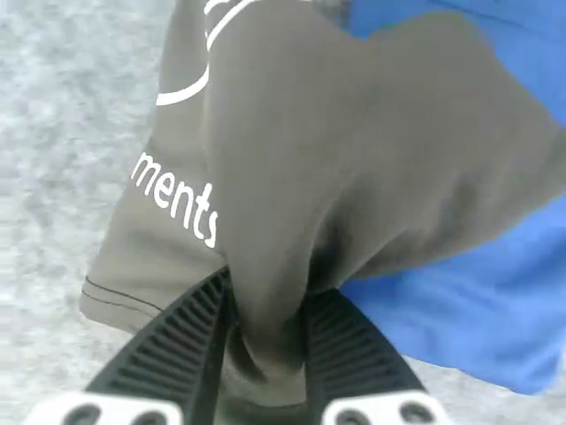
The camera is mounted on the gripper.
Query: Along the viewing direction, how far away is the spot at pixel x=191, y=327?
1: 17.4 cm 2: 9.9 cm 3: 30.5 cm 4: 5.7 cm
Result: 2
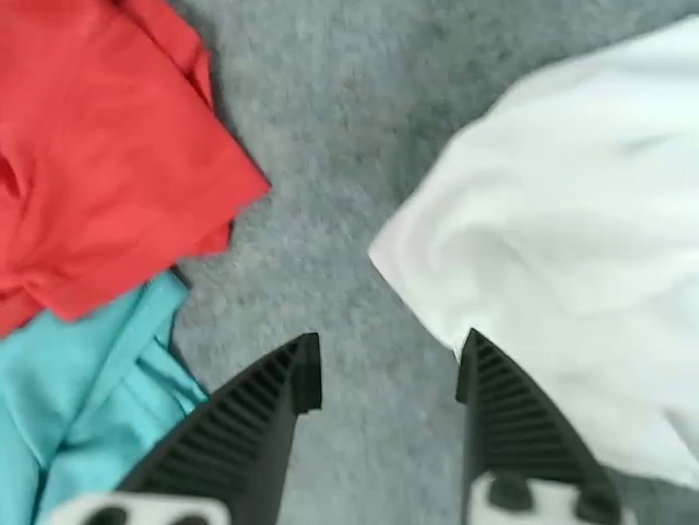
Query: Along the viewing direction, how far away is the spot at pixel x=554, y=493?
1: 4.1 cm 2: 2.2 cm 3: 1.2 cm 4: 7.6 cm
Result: 4
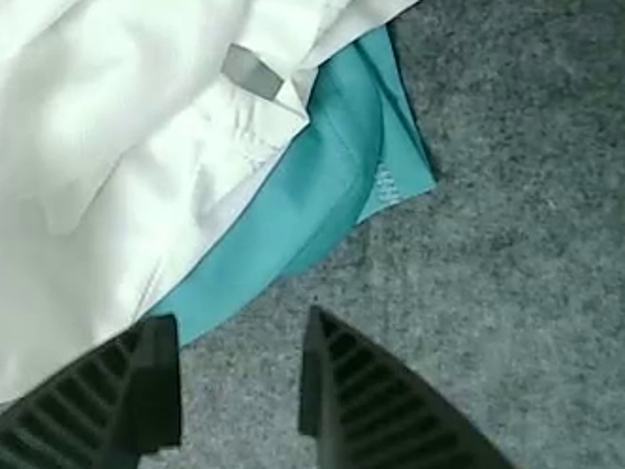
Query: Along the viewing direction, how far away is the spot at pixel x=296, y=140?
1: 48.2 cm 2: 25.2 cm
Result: 2
